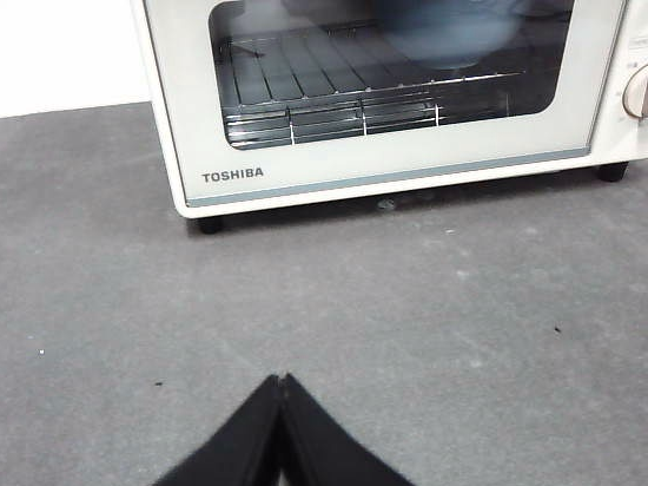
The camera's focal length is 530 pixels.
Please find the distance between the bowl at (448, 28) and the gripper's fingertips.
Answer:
It measures 12 in.
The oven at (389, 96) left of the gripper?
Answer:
no
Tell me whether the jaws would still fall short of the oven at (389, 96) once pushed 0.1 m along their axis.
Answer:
yes
